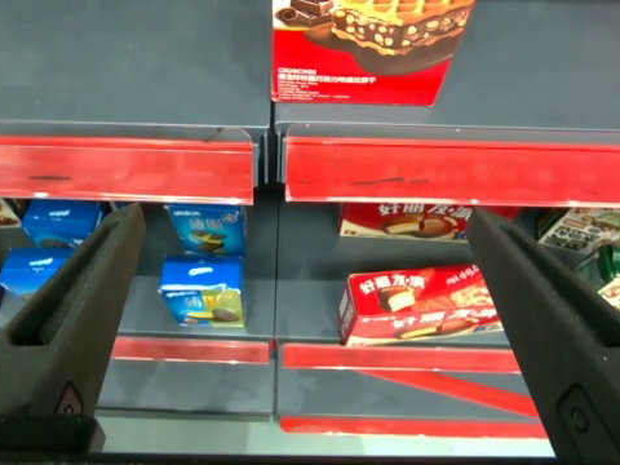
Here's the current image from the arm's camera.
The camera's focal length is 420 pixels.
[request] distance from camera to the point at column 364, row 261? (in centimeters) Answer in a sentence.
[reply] The z-distance from the camera to the point at column 364, row 261 is 62.1 centimeters.
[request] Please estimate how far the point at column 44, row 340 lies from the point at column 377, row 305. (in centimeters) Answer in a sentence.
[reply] The distance of the point at column 44, row 340 from the point at column 377, row 305 is about 42.7 centimeters.
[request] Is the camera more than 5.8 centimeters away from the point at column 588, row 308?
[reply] yes
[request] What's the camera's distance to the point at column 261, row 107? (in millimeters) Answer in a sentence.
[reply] From the viewpoint of this photo, the point at column 261, row 107 is 231 millimeters away.
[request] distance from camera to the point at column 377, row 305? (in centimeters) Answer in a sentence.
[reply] In camera coordinates, the point at column 377, row 305 has a depth of 47.9 centimeters.
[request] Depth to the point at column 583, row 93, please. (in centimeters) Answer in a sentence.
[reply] From the lens, the point at column 583, row 93 is about 24.9 centimeters away.
